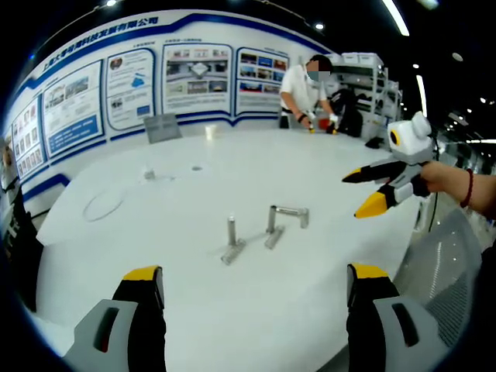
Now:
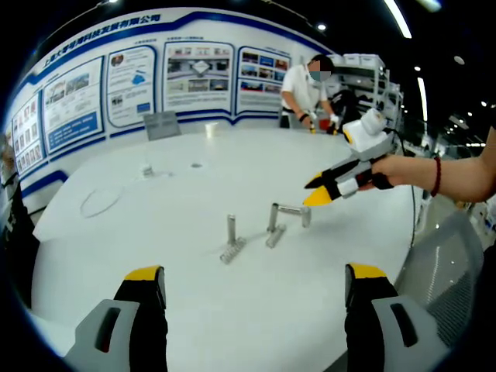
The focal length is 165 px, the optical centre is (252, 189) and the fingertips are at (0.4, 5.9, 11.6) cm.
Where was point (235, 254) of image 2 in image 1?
[235, 255]
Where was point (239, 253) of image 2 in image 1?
[240, 254]
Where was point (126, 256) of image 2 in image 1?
[129, 258]
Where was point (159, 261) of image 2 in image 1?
[158, 262]
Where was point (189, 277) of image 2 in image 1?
[191, 278]
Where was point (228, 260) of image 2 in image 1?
[228, 260]
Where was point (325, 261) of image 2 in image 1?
[324, 261]
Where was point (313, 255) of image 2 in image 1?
[311, 255]
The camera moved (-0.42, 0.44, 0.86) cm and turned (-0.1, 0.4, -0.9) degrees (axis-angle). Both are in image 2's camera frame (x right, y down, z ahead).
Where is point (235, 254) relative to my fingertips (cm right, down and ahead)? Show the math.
Match in image 1: (235, 255)
Lens distortion: small
Without the rotation = (235, 255) rotated by (0.1, -0.4, 0.9) degrees = (233, 254)
Shift in x = 233 - 235 = -2 px, too small to triangulate
Estimated depth: about 24.4 cm
Right of the camera: about -2.6 cm
Down from the camera: about 10.1 cm
Offset = (right, down, depth) - fingertips = (-2.6, 10.1, 24.4) - (0.4, 5.9, 11.6) = (-3.0, 4.2, 12.8) cm
If I closed now, would that point be between the fingertips? no
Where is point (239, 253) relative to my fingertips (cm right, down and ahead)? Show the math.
Match in image 1: (240, 254)
Lens distortion: small
Without the rotation = (240, 254) rotated by (0.1, -0.4, 0.9) degrees = (238, 253)
Shift in x = 238 - 239 = -1 px, too small to triangulate
Estimated depth: about 24.6 cm
Right of the camera: about -1.9 cm
Down from the camera: about 10.1 cm
Offset = (right, down, depth) - fingertips = (-1.9, 10.1, 24.6) - (0.4, 5.9, 11.6) = (-2.3, 4.2, 13.0) cm
If I closed now, would that point be between the fingertips? no
